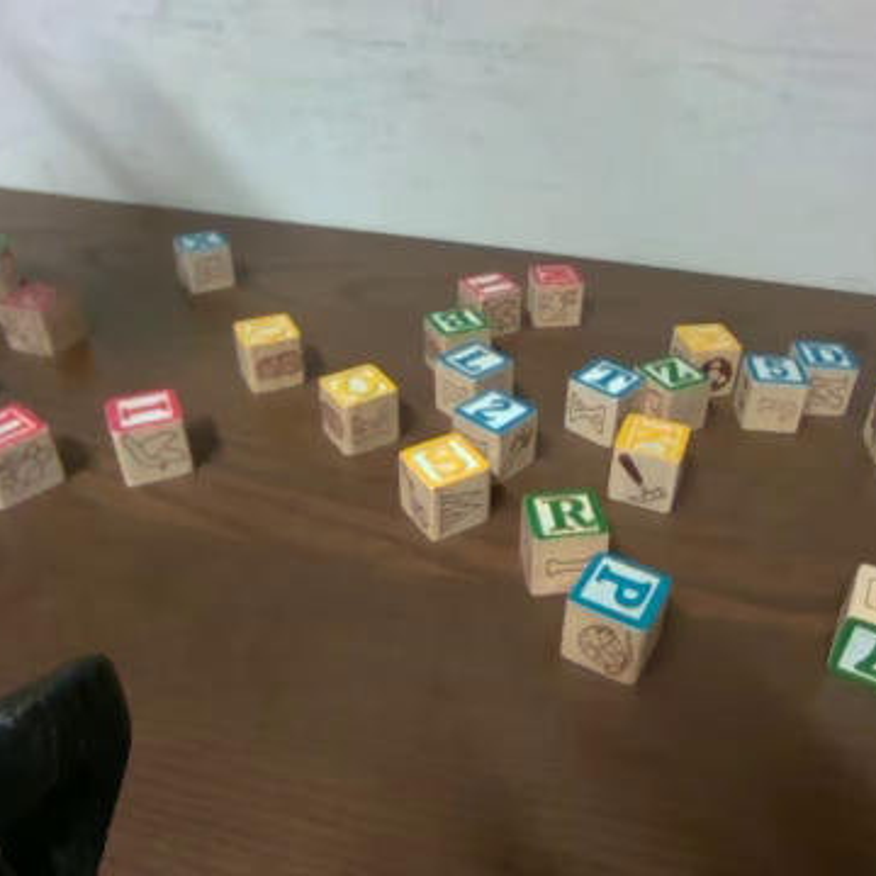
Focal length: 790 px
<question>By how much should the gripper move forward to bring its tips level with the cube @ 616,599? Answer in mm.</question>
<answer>157 millimeters</answer>
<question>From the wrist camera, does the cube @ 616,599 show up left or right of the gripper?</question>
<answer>right</answer>
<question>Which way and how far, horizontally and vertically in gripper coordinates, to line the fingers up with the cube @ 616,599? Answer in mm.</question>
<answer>right: 35 millimeters, down: 97 millimeters</answer>
